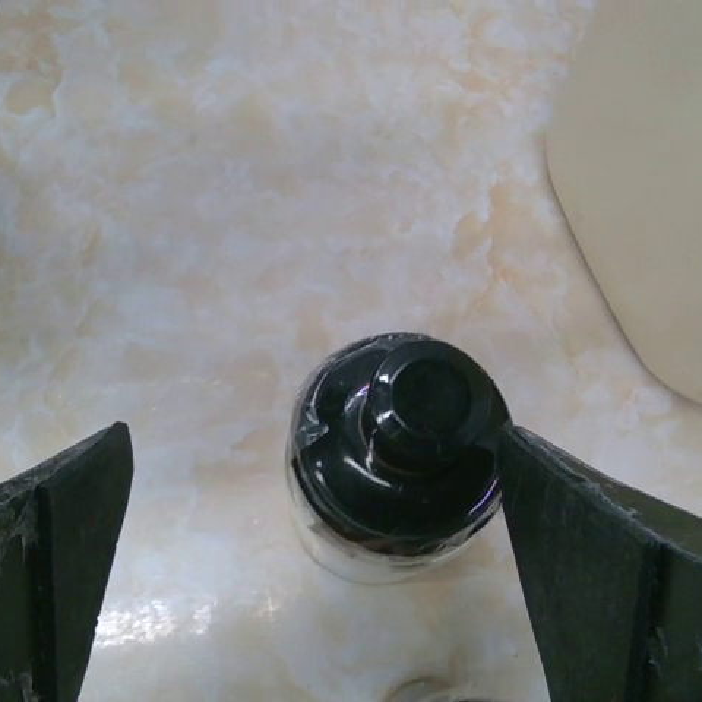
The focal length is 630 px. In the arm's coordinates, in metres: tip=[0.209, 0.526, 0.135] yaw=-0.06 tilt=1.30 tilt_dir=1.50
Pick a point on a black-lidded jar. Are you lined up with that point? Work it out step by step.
Black-lidded jar: at (401, 417)
Spot straight below the gripper: (313, 448)
Error right in the image ≈ 0.016 m
Error up in the image ≈ -0.003 m
Image right, in the arm's axes = (cos(yaw), sin(yaw)) = (cos(-0.06), sin(-0.06)) = (0.998, -0.060)
Image up, in the arm's axes = (-sin(yaw), cos(yaw)) = (0.060, 0.998)
Move = error right · image right + error up · image up = 0.016 · (0.998, -0.060) + (-0.003) · (0.060, 0.998) = (0.016, -0.004) m
New position = tip + move = (0.209, 0.526) + (0.016, -0.004) = (0.225, 0.522) m
Length of the move = √(0.016² + (-0.004)²) = 0.016 m
Lined up (within 0.02 m)? 0.016 < 0.02, so yes
